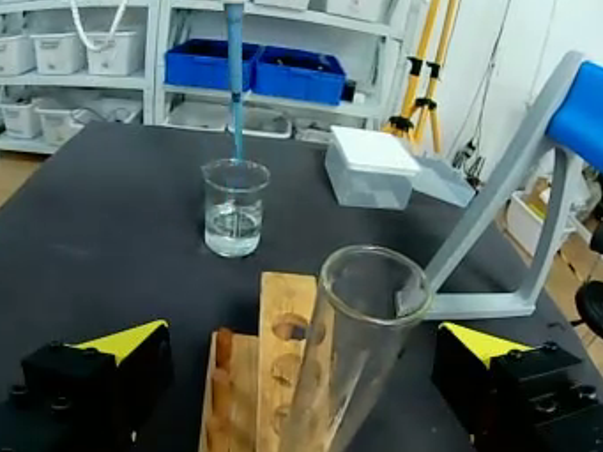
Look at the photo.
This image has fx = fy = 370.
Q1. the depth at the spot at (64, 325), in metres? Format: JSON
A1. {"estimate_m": 0.260}

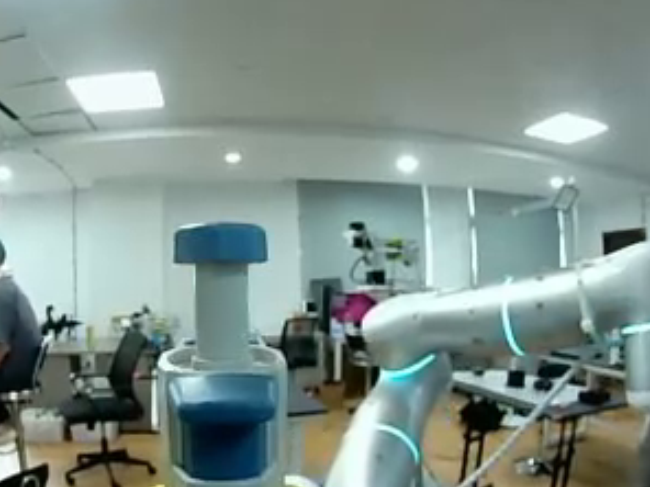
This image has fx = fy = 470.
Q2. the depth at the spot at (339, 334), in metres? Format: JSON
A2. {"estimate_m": 5.030}

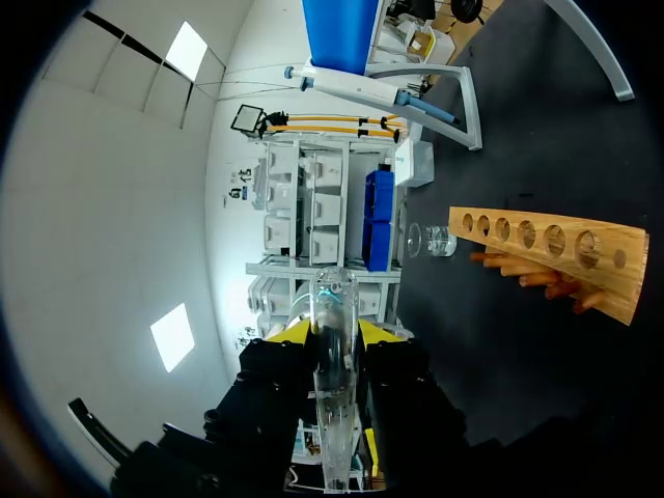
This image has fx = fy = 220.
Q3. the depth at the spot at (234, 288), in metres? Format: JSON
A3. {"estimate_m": 2.538}

